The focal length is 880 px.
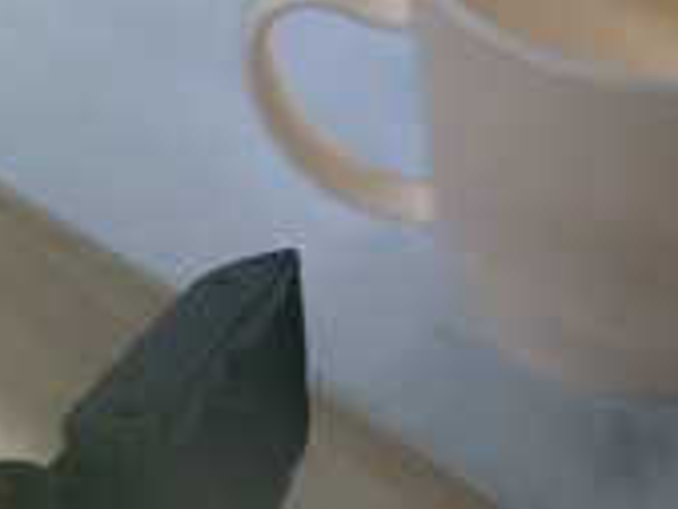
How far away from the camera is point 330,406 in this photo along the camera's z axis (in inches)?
8.13

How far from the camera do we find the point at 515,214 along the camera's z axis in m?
0.143

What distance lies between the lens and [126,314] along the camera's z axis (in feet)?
0.766

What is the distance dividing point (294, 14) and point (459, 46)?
0.150 m

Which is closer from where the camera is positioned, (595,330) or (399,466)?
(595,330)

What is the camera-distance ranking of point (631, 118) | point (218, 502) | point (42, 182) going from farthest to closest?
point (42, 182), point (631, 118), point (218, 502)

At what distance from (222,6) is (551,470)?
0.176 m

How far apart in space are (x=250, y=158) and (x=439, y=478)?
9.7cm

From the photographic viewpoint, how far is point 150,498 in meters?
0.074

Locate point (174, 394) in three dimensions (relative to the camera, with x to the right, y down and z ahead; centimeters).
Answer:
(-1.3, 1.2, 7.7)

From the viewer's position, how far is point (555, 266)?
14.7 cm

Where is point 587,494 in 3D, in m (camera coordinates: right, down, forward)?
(0.049, 0.048, 0.166)

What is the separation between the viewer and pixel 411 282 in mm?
202

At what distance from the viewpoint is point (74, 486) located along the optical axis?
76 millimetres

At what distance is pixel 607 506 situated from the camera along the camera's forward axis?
0.164 metres

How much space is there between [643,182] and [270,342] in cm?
6.3

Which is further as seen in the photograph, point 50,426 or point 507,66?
point 50,426

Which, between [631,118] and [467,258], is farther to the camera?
[467,258]

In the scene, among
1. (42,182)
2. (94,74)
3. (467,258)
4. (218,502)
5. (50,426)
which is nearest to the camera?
(218,502)

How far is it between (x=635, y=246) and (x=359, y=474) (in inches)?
3.52

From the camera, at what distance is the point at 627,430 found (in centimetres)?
17.1

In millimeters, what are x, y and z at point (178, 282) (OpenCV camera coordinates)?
(-36, 7, 215)

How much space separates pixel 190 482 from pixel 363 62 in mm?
190
